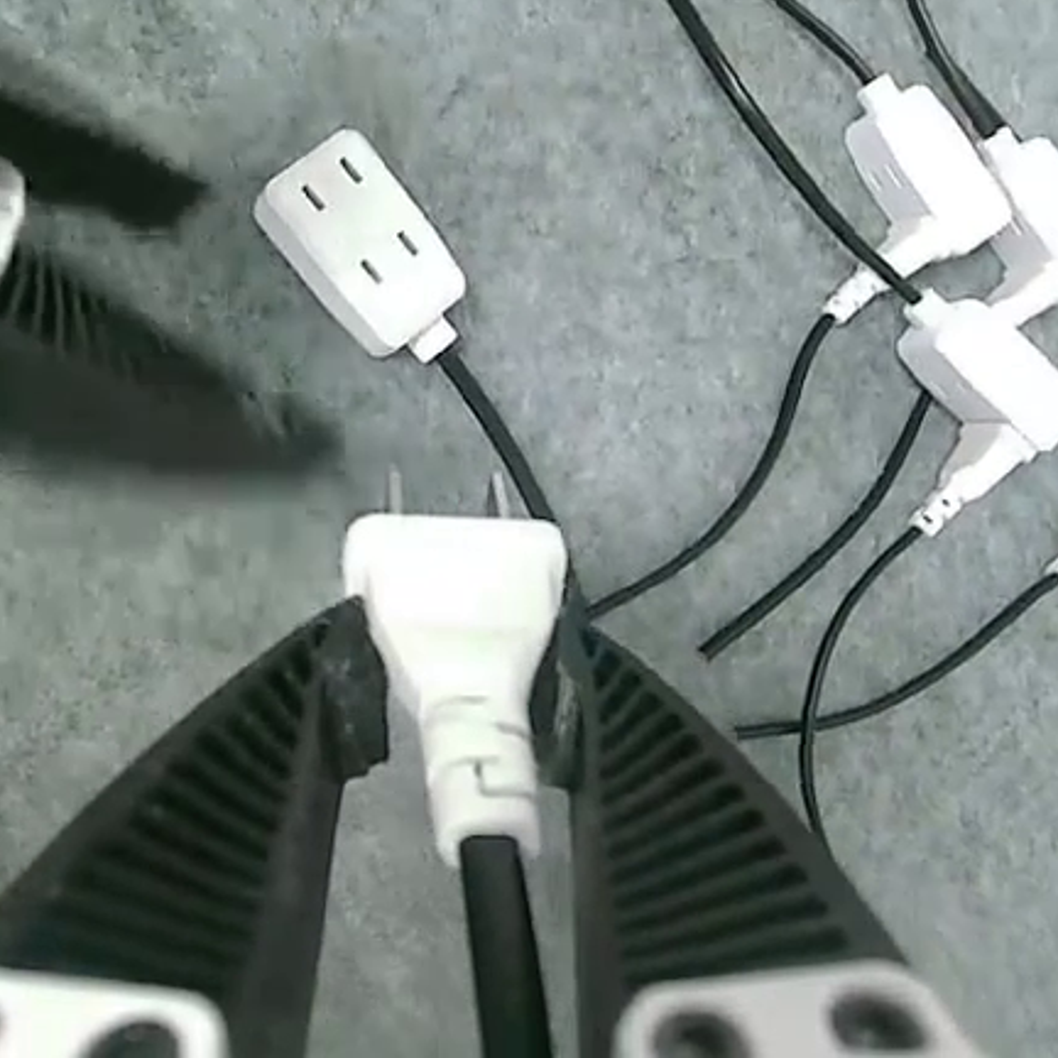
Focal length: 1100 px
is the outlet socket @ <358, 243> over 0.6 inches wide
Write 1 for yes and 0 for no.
1
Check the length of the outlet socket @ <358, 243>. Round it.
2 inches.
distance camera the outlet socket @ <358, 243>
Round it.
10 inches.
